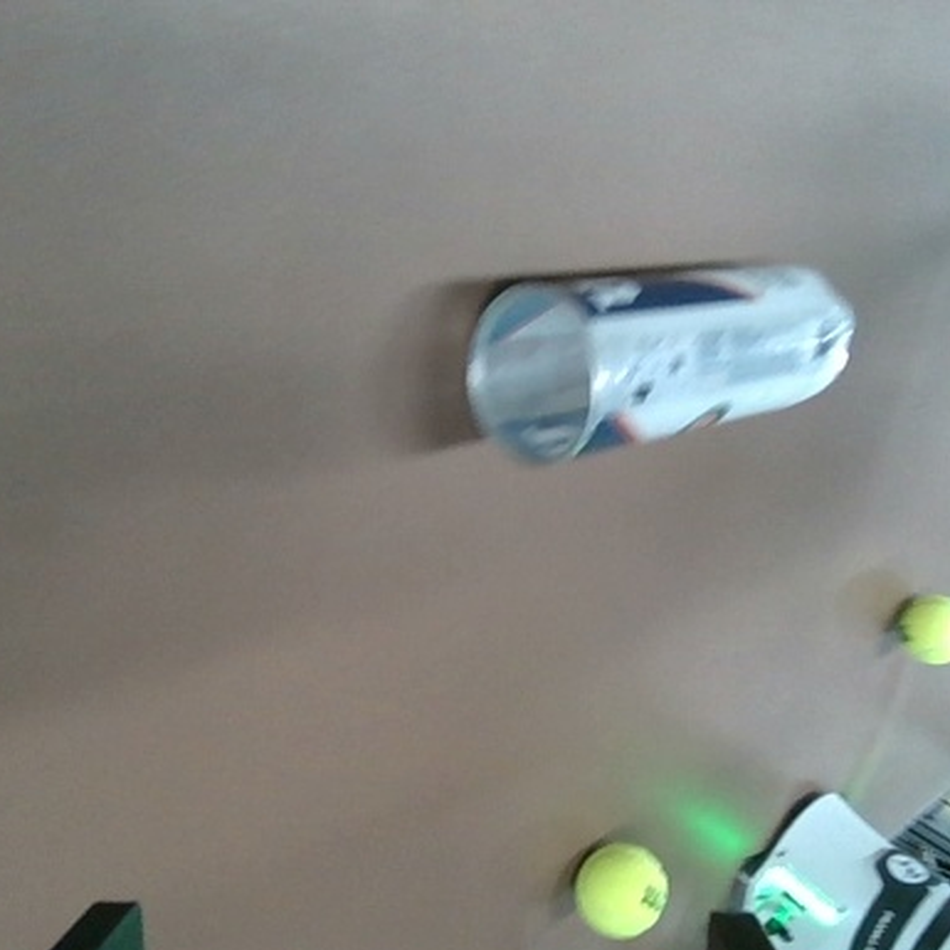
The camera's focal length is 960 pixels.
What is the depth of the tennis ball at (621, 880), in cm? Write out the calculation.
True size ≈ 6.8 cm
Edges: (621, 845), (621, 938)
Size in the image = 938 - 845 = 93 px
Depth = focal length · true size / size in the image = 960 · 6.8 / 93 = 70.2 cm
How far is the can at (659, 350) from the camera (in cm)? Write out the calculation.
True size ≈ 6.8 cm
Edges: (654, 278), (666, 435)
Size in the image = √((666 - 654)² + (435 - 278)²) = 157 px
Depth = focal length · true size / size in the image = 960 · 6.8 / 157 = 41.6 cm
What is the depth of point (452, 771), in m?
0.552
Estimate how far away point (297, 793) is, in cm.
47.2
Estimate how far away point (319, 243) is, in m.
0.349
